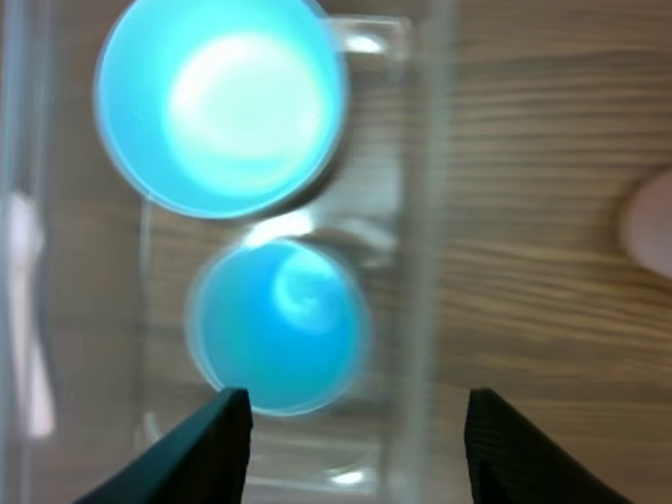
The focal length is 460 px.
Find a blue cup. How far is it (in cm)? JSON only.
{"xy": [222, 73], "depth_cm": 26.3}
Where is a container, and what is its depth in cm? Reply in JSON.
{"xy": [95, 382], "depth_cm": 29.8}
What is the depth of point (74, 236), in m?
0.297
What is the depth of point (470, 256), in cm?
27.5
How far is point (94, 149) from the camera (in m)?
0.295
